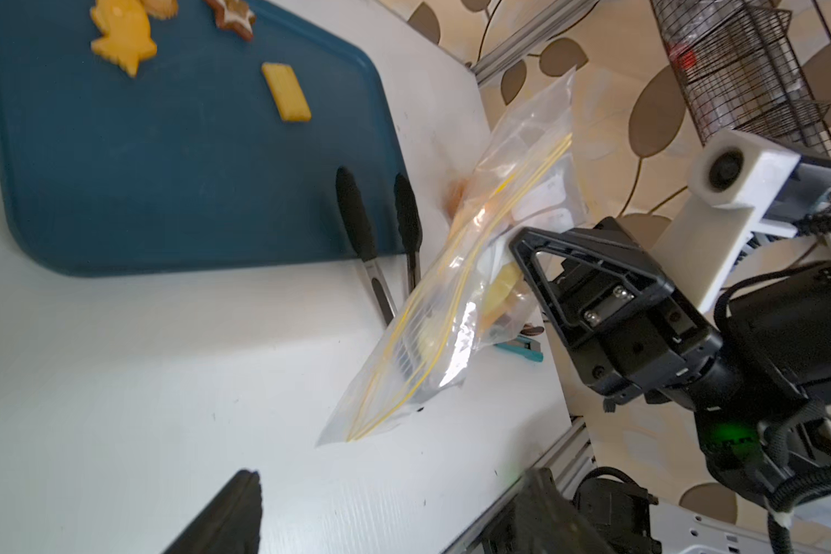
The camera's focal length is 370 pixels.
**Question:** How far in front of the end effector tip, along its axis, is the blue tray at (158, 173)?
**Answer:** 21.7 cm forward.

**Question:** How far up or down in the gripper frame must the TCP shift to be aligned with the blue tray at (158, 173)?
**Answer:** 2.9 cm up.

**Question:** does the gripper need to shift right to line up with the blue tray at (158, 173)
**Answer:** No.

